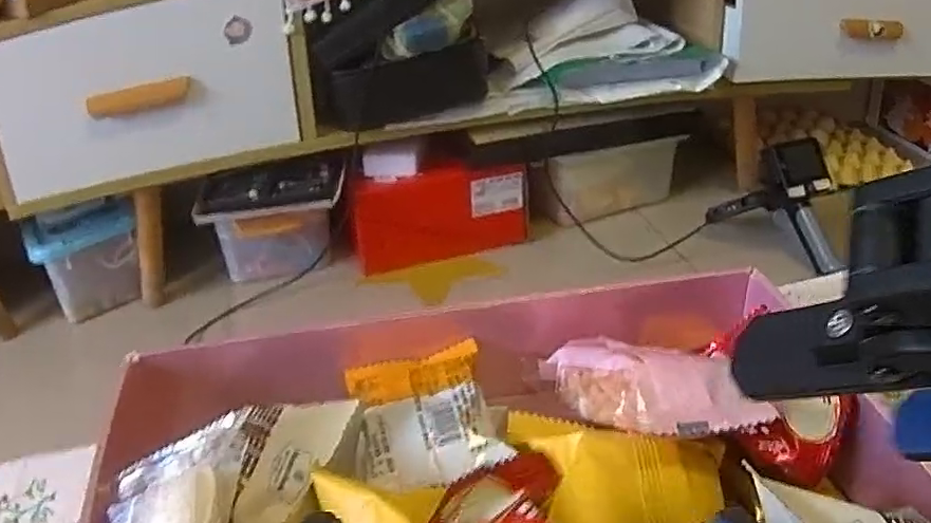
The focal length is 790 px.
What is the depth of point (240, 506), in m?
0.211
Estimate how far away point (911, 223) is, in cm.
10.2
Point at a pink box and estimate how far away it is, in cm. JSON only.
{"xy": [423, 324], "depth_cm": 28.9}
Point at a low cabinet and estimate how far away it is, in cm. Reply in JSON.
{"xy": [137, 103], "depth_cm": 76.7}
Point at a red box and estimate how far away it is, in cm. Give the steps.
Position in the image: (439, 213)
Endpoints: (352, 230), (526, 196)
Size in pixels = √((526 − 352)² + (230 − 196)²) = 177 px
Actual size ≈ 22.9 cm
Depth = focal length × actual size ÷ size in pixels = 790 × 22.9 ÷ 177 = 102.2 cm
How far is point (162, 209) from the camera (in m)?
0.900
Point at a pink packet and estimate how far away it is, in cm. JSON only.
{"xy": [624, 393], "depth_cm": 23.5}
